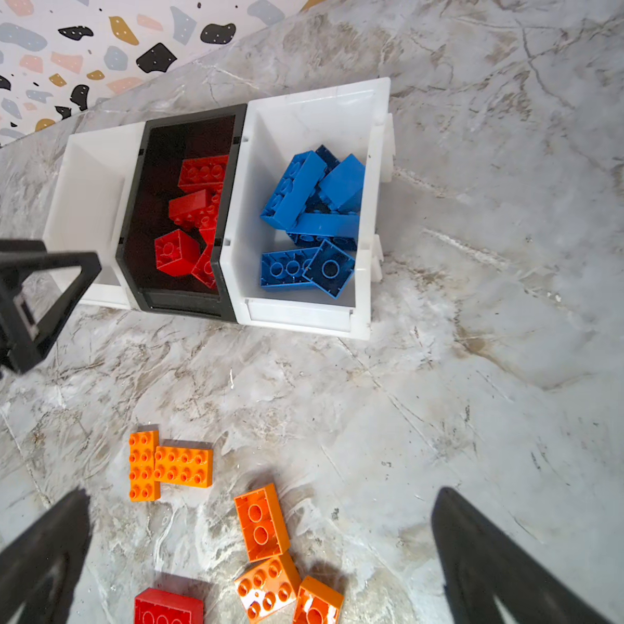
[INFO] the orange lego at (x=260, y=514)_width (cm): 4
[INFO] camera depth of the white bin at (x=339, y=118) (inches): 12
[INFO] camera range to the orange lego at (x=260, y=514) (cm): 30
